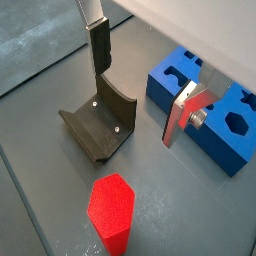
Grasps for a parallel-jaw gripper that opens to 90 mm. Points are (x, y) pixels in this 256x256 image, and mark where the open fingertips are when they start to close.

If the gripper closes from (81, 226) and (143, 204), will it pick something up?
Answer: Yes

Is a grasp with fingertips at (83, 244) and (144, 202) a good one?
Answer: Yes

